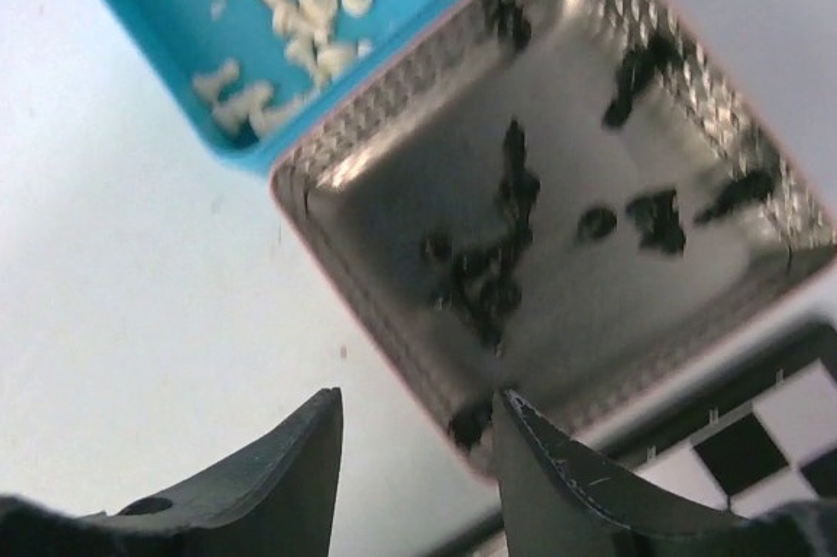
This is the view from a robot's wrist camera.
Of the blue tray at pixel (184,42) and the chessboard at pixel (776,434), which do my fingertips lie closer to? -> The chessboard.
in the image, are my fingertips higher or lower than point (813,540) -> Higher.
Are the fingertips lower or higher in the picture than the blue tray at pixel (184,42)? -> Lower.
